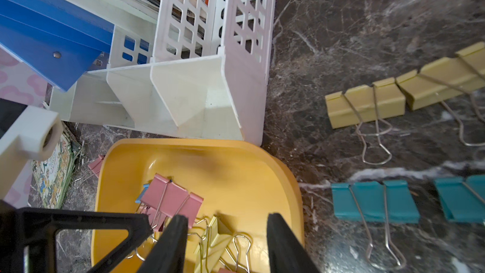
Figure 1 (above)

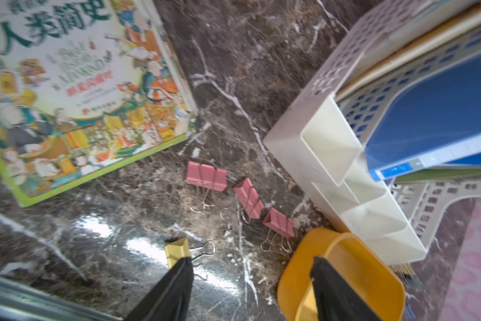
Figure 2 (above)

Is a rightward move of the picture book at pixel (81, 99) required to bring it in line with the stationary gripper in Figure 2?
yes

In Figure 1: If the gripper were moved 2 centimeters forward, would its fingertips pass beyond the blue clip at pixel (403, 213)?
no

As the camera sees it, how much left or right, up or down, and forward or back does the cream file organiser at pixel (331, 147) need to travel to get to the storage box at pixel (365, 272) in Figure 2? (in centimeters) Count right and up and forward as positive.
[11.4, -23.1, 10.1]

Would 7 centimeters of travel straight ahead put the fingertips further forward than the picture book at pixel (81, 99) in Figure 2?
no

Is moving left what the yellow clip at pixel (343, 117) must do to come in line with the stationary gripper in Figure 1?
yes

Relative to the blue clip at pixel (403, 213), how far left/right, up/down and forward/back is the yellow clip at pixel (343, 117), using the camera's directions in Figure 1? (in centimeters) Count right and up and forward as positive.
[-2.3, 6.0, 3.1]

